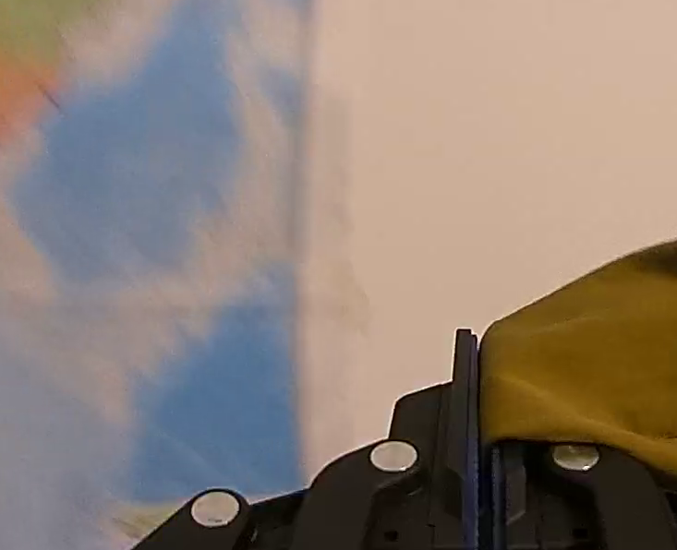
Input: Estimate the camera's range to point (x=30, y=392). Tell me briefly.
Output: Point (x=30, y=392) is at a depth of 284 millimetres.
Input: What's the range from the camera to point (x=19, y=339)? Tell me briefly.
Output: Relative to the camera, point (x=19, y=339) sits at a depth of 281 millimetres.
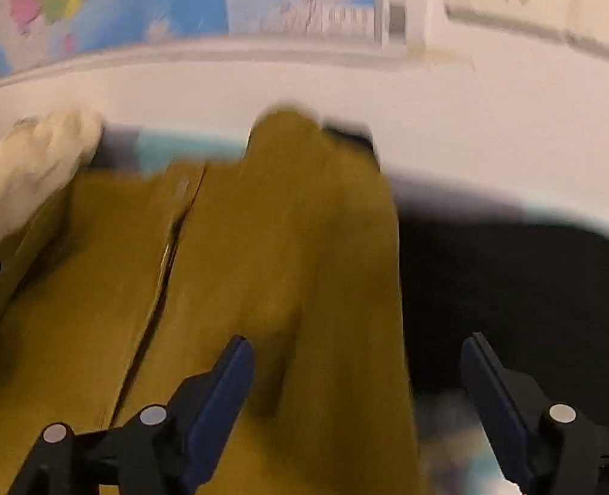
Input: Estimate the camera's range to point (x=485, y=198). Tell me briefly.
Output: Point (x=485, y=198) is at a depth of 298 millimetres.
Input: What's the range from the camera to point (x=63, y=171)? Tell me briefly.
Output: Relative to the camera, point (x=63, y=171) sits at a depth of 381 millimetres.
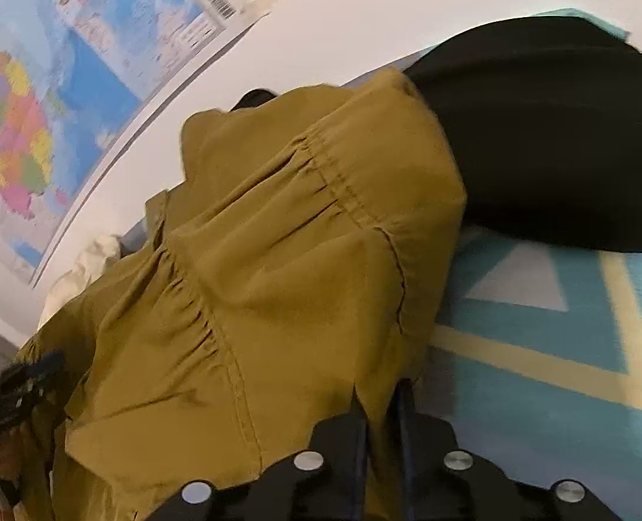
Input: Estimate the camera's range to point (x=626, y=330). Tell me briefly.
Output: Point (x=626, y=330) is at a depth of 95 millimetres.
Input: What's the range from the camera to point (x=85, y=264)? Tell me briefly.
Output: Relative to the camera, point (x=85, y=264) sits at a depth of 514 millimetres.
